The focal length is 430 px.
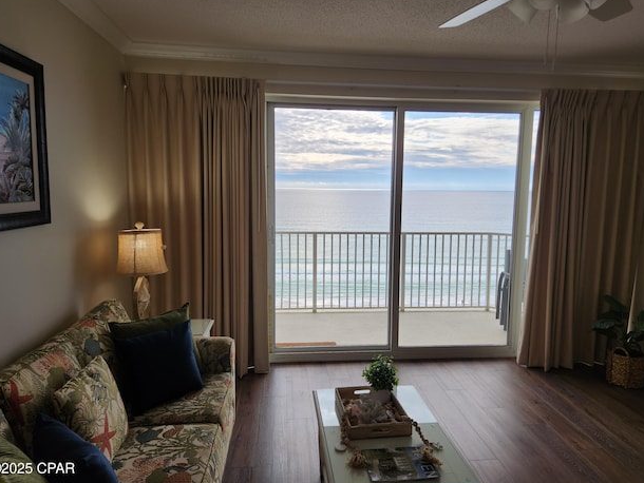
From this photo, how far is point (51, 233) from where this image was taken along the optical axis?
2285 millimetres

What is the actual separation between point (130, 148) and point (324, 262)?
2529 millimetres

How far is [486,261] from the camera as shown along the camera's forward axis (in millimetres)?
5122

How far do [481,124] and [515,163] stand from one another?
1.57 ft

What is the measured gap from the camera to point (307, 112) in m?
3.81

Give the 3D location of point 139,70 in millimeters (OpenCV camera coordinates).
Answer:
(-1418, -1338, 3381)

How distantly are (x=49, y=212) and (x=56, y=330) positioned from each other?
646 mm

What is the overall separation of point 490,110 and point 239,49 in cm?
224

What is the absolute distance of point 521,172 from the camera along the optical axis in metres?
3.96

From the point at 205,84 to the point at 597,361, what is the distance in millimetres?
4231

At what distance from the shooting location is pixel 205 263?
11.7 ft

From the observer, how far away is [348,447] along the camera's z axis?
6.22 ft

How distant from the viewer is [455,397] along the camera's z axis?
10.9 ft

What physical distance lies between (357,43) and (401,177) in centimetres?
119

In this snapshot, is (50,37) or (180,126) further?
(180,126)

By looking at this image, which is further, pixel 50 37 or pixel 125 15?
pixel 125 15

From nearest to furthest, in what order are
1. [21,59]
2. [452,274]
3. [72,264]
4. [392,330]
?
[21,59], [72,264], [392,330], [452,274]

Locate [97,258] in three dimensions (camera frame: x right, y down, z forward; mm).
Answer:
(-1477, 114, 2871)

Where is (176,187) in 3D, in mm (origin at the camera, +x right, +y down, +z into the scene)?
(-1161, -436, 3477)

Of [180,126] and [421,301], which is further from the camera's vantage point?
[421,301]

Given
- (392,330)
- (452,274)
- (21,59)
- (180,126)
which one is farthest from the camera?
(452,274)

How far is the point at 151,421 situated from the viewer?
2111 mm

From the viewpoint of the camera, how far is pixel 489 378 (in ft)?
12.1
